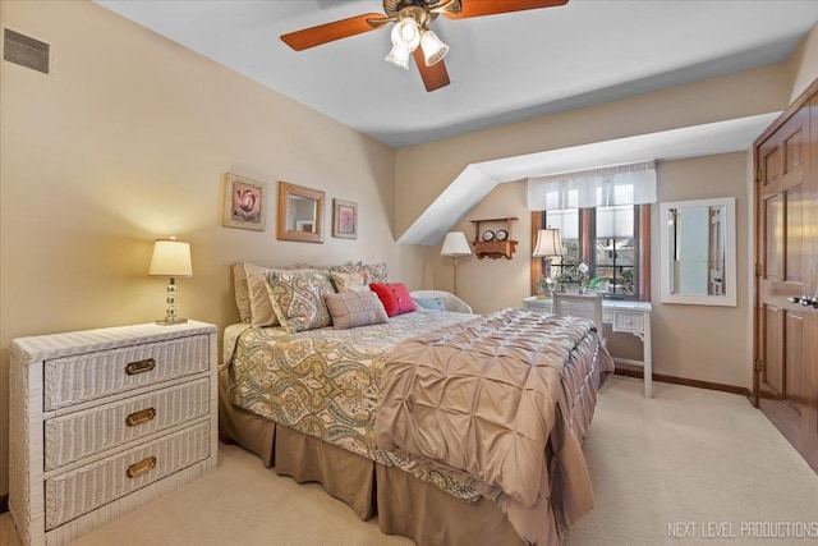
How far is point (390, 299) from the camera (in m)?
2.918
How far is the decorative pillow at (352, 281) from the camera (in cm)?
272.7
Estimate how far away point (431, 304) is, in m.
3.720
